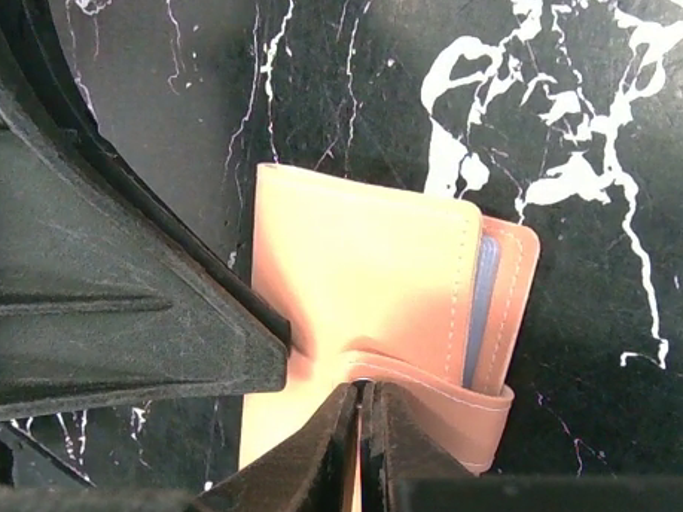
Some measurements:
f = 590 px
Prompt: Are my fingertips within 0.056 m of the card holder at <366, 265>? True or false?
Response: true

